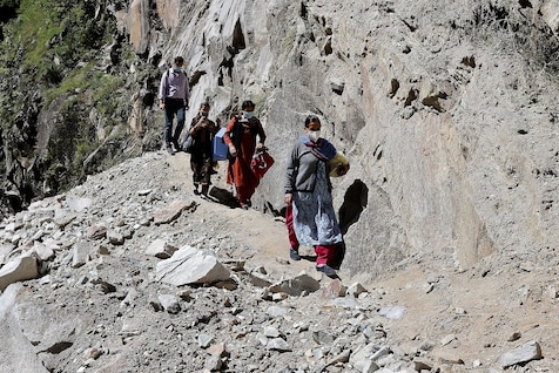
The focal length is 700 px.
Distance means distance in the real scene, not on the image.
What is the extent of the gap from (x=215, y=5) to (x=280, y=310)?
8.95 meters

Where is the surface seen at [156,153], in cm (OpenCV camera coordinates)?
(-244, -66, 1373)

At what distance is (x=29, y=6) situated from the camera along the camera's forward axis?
26149mm

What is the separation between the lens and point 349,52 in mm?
9102

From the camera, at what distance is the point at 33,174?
1904cm

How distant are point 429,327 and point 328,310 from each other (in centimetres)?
107

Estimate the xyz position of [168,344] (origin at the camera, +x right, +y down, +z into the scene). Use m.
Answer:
(-0.99, 1.41, 6.25)

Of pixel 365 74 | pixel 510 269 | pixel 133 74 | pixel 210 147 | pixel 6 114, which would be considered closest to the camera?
pixel 510 269

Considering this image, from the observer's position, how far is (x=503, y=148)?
6.62 meters

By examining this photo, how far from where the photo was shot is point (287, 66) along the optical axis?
1043 centimetres

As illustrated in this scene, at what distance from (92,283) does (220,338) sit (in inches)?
69.4

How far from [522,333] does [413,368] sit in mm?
808

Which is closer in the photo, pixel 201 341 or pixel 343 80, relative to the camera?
pixel 201 341

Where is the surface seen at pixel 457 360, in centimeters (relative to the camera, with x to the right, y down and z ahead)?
(123, 121, 506)

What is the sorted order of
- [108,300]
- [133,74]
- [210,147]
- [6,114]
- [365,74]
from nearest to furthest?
[108,300] < [365,74] < [210,147] < [133,74] < [6,114]

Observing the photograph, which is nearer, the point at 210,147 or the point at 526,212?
the point at 526,212

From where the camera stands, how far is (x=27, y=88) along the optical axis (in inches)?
835

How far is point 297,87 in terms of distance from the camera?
1006 cm

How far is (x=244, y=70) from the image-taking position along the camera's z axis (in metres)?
11.9

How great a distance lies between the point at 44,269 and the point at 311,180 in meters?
3.48

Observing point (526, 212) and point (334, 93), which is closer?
point (526, 212)

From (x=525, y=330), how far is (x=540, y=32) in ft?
10.5

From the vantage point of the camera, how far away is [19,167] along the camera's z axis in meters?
20.0
